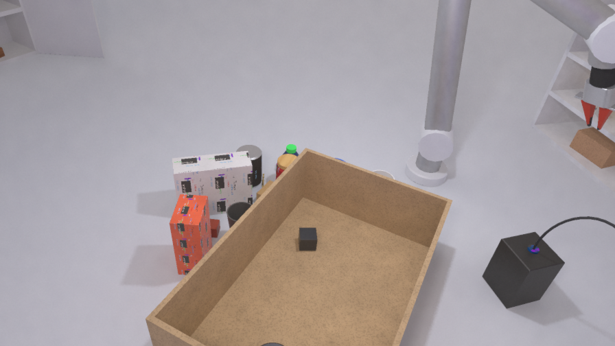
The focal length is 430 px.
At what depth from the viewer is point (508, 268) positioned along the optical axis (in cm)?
98.4

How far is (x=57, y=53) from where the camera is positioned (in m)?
1.859

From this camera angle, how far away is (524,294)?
988mm

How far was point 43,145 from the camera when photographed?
53.60 inches

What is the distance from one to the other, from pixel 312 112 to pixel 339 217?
1.879 ft

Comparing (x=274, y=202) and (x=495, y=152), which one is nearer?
(x=274, y=202)

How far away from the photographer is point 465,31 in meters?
1.091

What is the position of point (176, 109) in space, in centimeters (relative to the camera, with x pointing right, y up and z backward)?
(-48.2, 23.4, -159.1)

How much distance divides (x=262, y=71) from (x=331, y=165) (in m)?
0.895

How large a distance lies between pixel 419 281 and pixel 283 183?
411 millimetres

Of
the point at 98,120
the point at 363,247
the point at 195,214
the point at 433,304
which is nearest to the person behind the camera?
the point at 195,214

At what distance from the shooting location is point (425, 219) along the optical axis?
109.7 cm

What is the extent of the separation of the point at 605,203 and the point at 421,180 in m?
0.580

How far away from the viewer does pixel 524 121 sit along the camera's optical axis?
1.716 m

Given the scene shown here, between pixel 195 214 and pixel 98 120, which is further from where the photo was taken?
pixel 98 120

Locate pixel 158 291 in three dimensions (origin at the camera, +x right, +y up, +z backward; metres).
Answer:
(-0.338, -0.268, -0.977)

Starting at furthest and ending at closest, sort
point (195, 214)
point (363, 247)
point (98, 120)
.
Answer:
point (98, 120) > point (363, 247) > point (195, 214)

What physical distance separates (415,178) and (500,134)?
0.504 metres

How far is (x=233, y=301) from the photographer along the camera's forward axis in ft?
3.179

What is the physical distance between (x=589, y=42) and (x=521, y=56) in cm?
139.8

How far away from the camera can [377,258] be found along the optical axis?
43.25 inches

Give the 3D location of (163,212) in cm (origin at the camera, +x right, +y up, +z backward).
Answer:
(-39.1, -10.7, -117.3)

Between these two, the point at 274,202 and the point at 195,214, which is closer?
the point at 195,214
